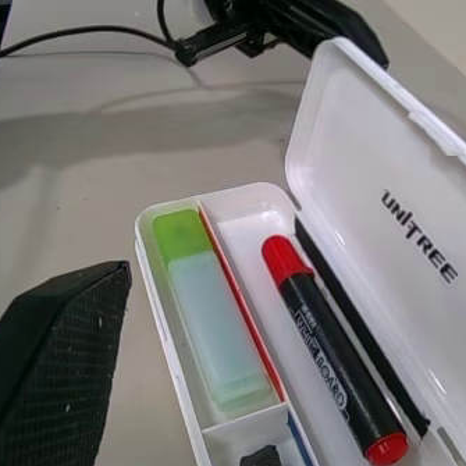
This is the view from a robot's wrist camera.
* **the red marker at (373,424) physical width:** 1.8 centimeters.
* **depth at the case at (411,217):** 23.1 centimeters.
